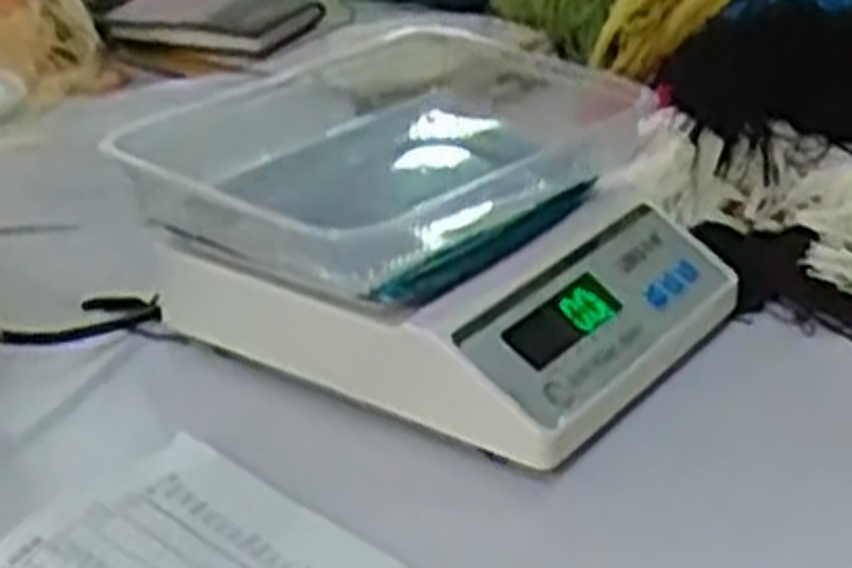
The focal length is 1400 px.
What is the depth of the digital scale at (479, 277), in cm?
71.9
